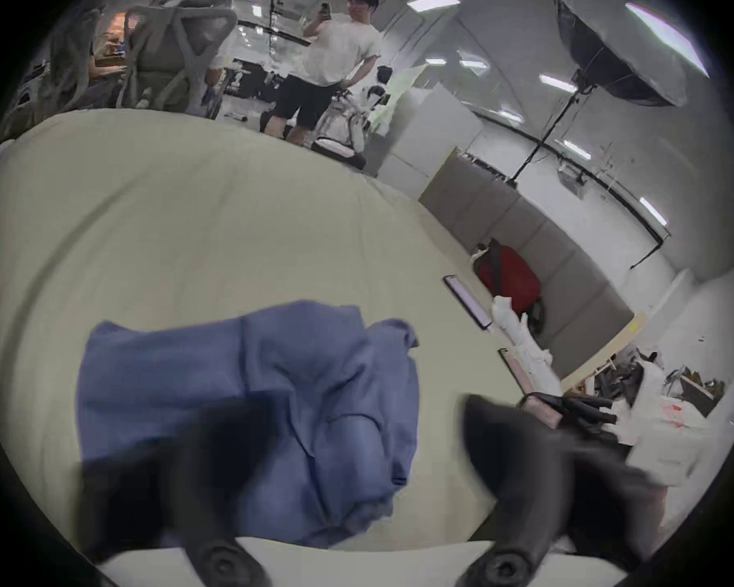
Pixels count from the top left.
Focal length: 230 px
In camera coordinates, the point at 452,100 has a depth of 2129 mm.
In camera coordinates, the point at 192,325 has a depth of 149 mm.
In camera coordinates, the point at 370,301 has a depth of 308 mm.
In camera coordinates, the point at 429,221 has a depth of 917 mm.
